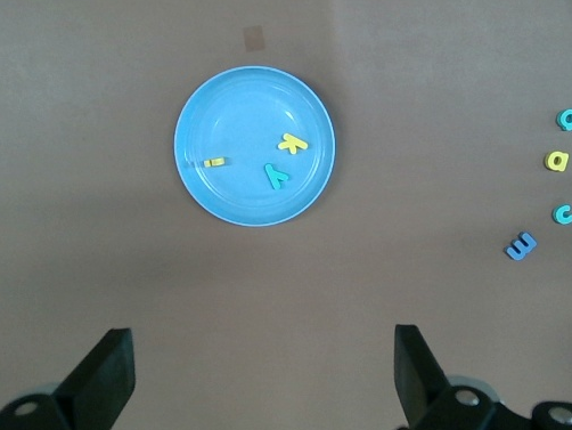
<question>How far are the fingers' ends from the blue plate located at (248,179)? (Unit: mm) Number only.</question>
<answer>407</answer>
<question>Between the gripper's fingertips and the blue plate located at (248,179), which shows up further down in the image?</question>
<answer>the gripper's fingertips</answer>
